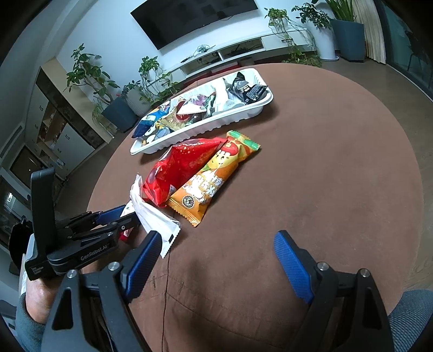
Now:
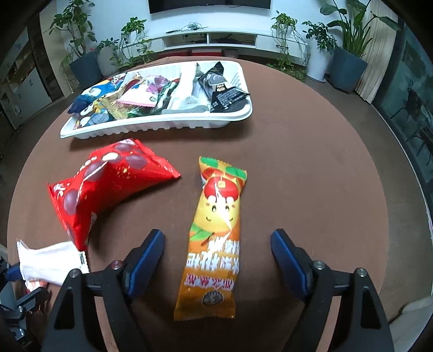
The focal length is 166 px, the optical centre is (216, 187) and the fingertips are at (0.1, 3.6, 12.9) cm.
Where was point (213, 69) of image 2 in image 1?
[236, 78]
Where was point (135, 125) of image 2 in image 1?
[194, 129]
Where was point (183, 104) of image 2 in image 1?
[225, 106]
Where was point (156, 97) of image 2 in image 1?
[203, 107]
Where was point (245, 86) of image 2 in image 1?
[263, 81]
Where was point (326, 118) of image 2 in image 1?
[335, 86]
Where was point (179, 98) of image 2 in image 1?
[220, 103]
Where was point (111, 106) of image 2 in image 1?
[170, 123]
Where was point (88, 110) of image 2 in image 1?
[151, 130]
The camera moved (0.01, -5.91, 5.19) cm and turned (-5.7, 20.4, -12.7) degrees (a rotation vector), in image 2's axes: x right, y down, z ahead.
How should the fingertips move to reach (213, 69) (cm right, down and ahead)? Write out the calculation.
In image 1: (236, 78)
Lens distortion: too large to triangulate
Estimated depth ≈ 21.5 cm
Right of the camera ≈ -0.6 cm
Down from the camera ≈ -18.8 cm
Offset = (right, down, depth) - fingertips = (-0.6, -18.8, 21.5) - (0.1, 3.6, 12.9) = (-0.7, -22.4, 8.6) cm
Between the fingers? no
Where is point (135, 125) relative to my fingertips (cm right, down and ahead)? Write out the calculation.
In image 1: (194, 129)
Lens distortion: too large to triangulate
Estimated depth ≈ 16.9 cm
Right of the camera ≈ -9.6 cm
Down from the camera ≈ -7.3 cm
Offset = (right, down, depth) - fingertips = (-9.6, -7.3, 16.9) - (0.1, 3.6, 12.9) = (-9.7, -10.9, 4.0) cm
Between the fingers? no
